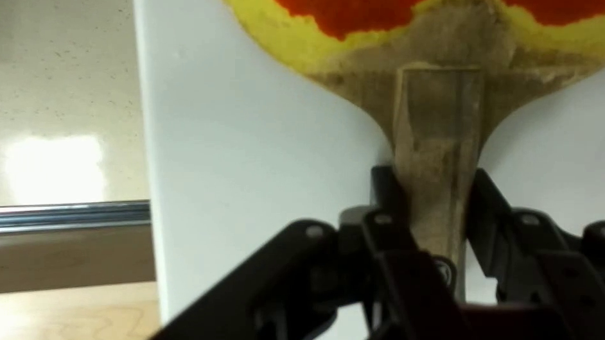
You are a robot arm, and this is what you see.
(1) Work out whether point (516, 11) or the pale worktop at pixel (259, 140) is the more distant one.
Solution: The pale worktop at pixel (259, 140).
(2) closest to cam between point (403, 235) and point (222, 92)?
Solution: Point (403, 235).
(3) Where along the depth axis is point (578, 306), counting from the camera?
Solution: 8.4 centimeters.
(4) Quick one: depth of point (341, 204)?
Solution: 16.7 centimeters.
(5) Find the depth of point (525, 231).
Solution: 11.9 centimeters.
